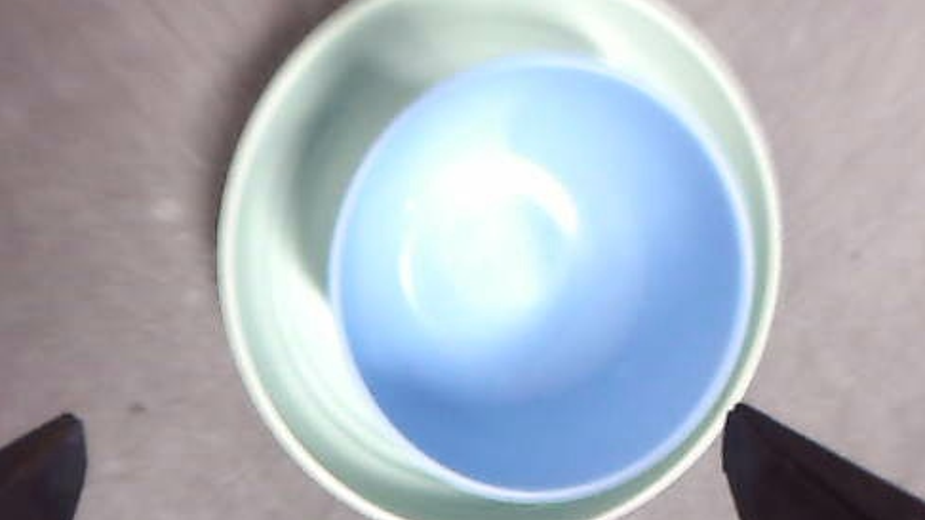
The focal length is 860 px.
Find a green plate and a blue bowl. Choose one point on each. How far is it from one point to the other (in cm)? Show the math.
Green plate: pixel (455, 14), depth: about 30.2 cm
Blue bowl: pixel (543, 263), depth: about 32.1 cm
Gap across the image: about 9.4 cm
Depth gap = 32.1 - 30.2 = 1.9 cm
Straight-line distance = sqrt(gap across the image^2 + depth gap^2) = sqrt(9.4^2 + 1.9^2) = 9.6 cm
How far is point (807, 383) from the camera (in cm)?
35.3
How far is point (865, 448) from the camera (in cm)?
35.9
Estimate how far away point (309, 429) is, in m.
0.297
